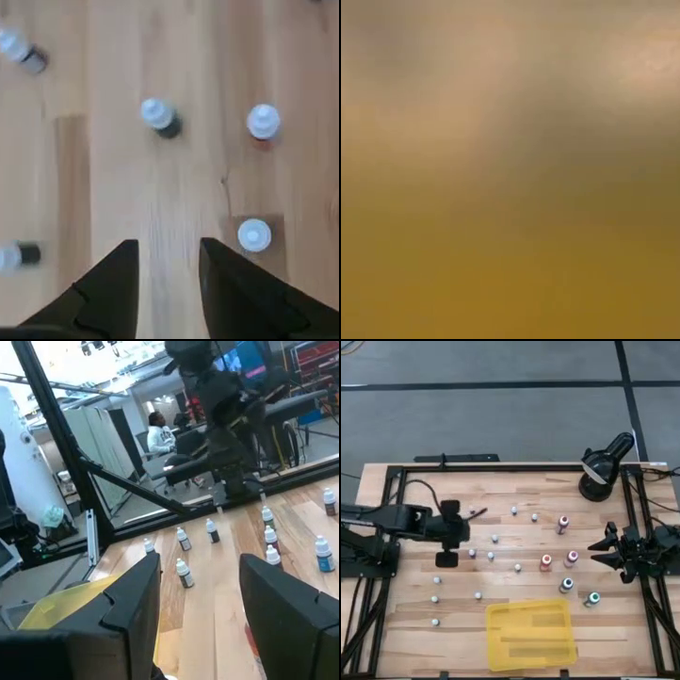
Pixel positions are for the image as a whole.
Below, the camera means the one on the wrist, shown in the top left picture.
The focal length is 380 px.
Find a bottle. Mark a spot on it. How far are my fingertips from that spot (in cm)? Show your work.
Where the fingertips would meet: pixel (172, 258), depth ≈ 11.0 cm
Bottle: pixel (255, 235), depth ≈ 20.0 cm
Forward = object depth - fingertip depth = 20.0 - 11.0 = 9.0 cm
Right of the fingertips ≈ 5.2 cm
Down from the fingertips ≈ 0.4 cm
Straight-line distance = √(forward² + right² + down²) = √(9.0² + 5.2² + 0.4²) = 10.4 cm
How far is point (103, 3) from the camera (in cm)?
29.3
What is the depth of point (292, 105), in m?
0.24
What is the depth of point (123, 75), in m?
0.28
